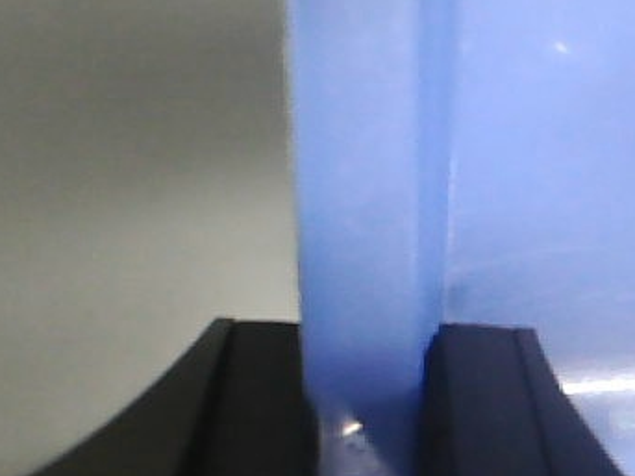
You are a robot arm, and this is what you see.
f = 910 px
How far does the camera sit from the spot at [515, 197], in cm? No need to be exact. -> ~14 cm
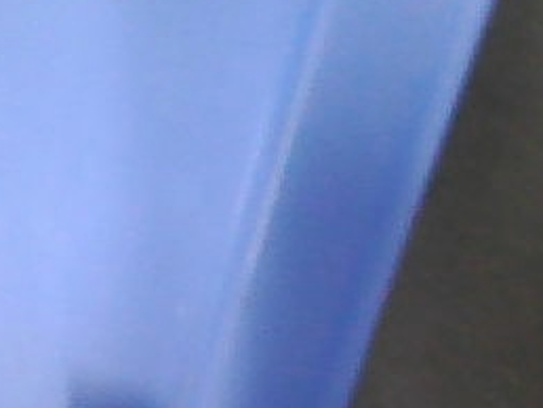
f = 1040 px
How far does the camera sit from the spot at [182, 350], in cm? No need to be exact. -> ~14 cm
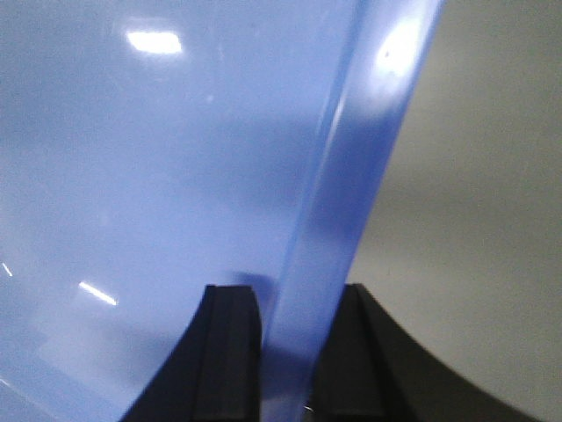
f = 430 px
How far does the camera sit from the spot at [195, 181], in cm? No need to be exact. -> ~14 cm
